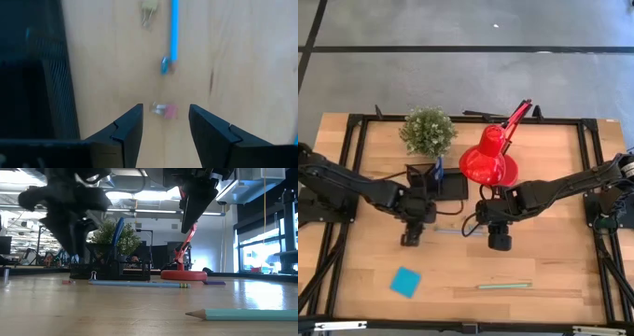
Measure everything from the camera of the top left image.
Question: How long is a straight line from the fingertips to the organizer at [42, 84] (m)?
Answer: 0.102 m

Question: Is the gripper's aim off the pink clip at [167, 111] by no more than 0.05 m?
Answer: yes

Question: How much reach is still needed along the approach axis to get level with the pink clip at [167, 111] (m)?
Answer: 0.045 m

